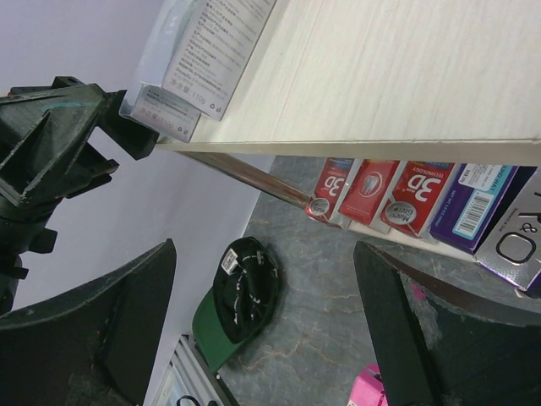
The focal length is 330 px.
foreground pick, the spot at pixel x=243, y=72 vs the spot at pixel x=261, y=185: The spot at pixel x=243, y=72
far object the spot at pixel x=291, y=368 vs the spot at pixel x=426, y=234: The spot at pixel x=291, y=368
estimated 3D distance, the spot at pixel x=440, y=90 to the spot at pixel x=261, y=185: 35 cm
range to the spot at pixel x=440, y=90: 10 cm
